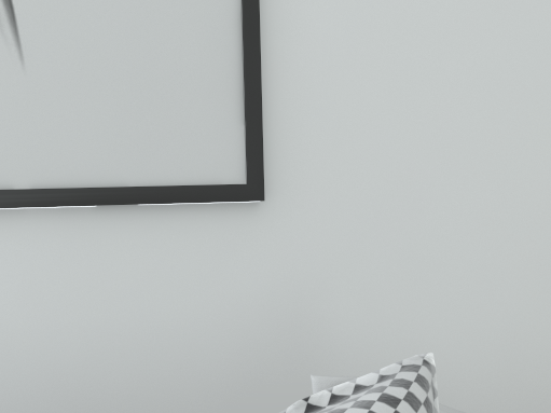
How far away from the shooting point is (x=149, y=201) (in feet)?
3.45

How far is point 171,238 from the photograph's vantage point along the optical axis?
3.53 ft

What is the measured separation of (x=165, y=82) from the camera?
107 cm

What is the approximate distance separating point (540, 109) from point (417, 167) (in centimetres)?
18

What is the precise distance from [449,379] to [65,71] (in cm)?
59

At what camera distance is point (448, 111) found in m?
1.20

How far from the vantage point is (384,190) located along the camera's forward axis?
1171 millimetres

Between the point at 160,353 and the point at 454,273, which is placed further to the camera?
the point at 454,273

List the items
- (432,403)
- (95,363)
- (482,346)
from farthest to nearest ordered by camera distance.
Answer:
(482,346)
(95,363)
(432,403)

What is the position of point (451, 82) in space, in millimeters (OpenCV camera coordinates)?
(211, -148, 1204)

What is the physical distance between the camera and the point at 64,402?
1.03 meters

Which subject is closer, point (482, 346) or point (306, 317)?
point (306, 317)

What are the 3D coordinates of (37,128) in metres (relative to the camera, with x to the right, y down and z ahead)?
(-0.26, -0.08, 1.02)

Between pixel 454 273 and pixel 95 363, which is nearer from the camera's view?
pixel 95 363

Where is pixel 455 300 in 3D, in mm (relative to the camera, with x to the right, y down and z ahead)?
(220, 116, 1201)

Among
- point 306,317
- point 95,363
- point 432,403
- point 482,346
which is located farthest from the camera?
point 482,346

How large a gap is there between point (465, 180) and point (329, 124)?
19cm

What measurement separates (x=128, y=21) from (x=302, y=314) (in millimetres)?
389

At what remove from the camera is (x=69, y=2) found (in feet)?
3.39

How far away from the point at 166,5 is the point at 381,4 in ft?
0.87

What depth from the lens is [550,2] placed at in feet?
4.11

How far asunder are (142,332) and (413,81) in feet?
1.46

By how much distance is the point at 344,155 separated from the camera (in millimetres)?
1153
